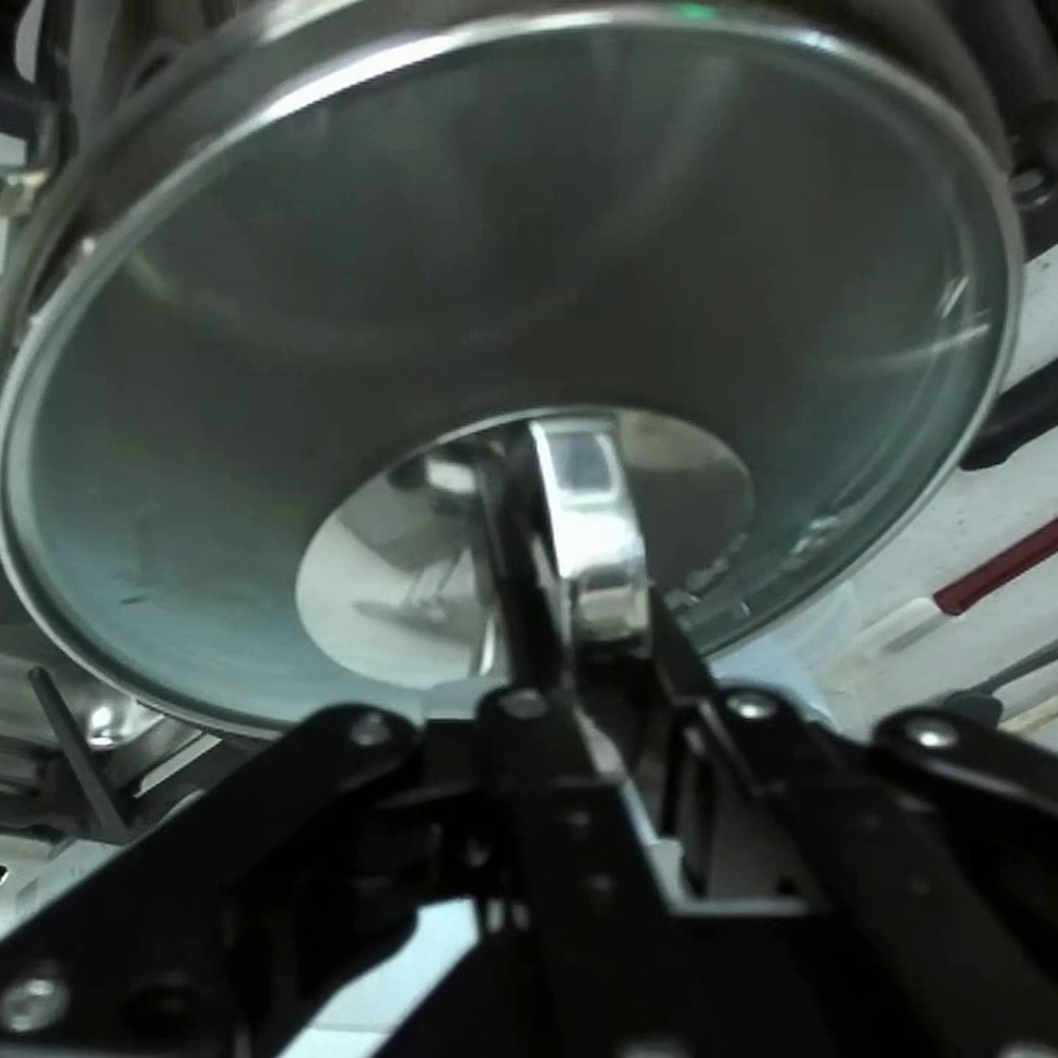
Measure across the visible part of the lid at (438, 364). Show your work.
True span ~ 16.7 cm
Opposite edges: (6, 374), (1007, 351)
Span in the image = sqrt((1007 - 6)**2 + (374 - 351)**2) = 1001 px
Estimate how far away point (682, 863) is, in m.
0.132
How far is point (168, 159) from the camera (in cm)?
13.5
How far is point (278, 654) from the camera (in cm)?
20.6
